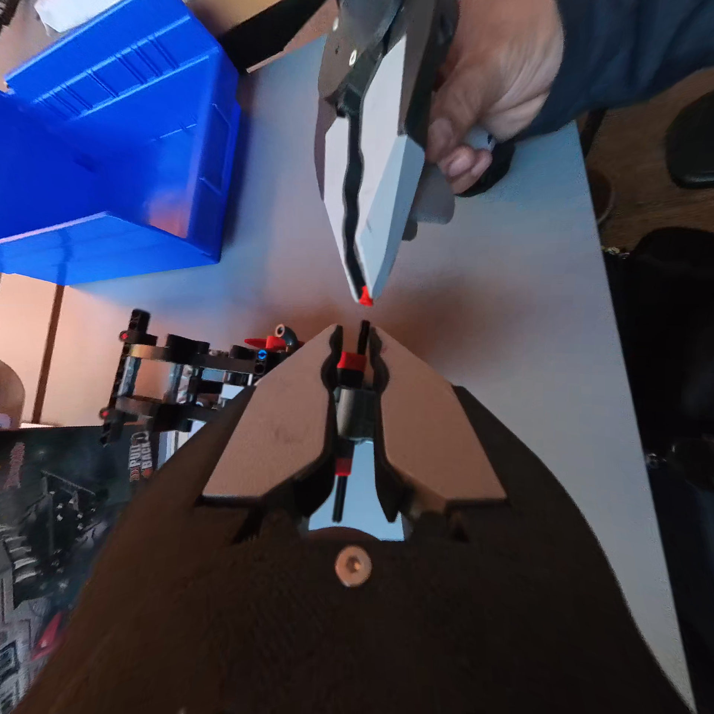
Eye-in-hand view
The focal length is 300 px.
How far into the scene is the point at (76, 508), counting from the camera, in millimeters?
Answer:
Around 224 millimeters.
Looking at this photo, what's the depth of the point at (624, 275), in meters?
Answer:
Around 0.270 meters.
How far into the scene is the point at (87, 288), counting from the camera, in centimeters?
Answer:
The point at (87, 288) sits about 38.2 centimeters away.
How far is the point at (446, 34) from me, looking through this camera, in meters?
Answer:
Roughly 0.116 meters.
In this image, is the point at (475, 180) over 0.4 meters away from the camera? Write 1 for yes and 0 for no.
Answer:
0
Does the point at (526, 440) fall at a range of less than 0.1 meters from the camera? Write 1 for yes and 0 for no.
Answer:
0
